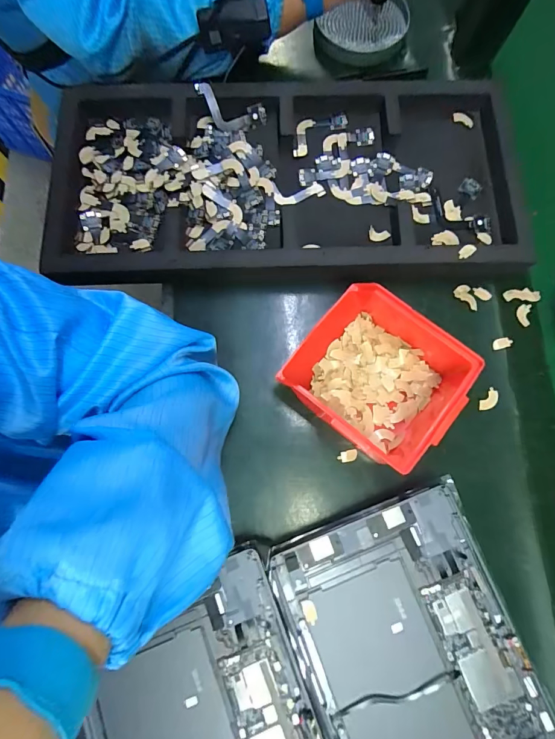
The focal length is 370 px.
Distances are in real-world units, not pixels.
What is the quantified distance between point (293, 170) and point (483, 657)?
0.492 m

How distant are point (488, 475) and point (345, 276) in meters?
0.237

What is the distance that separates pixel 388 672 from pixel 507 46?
63.2 cm

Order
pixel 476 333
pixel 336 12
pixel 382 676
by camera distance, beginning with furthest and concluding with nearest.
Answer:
pixel 336 12 → pixel 476 333 → pixel 382 676

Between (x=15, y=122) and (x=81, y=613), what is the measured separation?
143.3 cm

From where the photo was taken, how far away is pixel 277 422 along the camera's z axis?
363 millimetres

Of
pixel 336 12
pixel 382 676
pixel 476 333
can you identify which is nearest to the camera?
pixel 382 676

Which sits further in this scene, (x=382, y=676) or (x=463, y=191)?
(x=463, y=191)

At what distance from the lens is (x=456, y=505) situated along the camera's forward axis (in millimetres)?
321

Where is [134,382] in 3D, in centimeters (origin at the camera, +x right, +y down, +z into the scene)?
(-9.4, 0.9, 24.4)

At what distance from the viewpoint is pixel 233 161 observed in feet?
1.322

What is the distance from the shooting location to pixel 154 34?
0.389 meters

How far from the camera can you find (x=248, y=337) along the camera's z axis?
37.4 centimetres

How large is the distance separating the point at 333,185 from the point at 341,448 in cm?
28.4

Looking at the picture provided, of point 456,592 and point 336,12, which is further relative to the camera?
point 336,12

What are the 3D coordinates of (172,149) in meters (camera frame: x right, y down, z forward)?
(-0.115, -0.241, 0.405)

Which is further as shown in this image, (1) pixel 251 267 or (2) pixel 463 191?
(2) pixel 463 191

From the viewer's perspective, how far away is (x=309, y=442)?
14.21 inches

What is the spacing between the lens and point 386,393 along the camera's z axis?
1.185 ft

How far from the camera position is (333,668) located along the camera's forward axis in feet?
0.976

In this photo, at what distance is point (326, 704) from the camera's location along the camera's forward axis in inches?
11.38

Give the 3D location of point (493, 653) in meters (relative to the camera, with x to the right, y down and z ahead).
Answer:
(0.174, 0.229, 0.299)

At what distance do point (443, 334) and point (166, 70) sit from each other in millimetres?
410
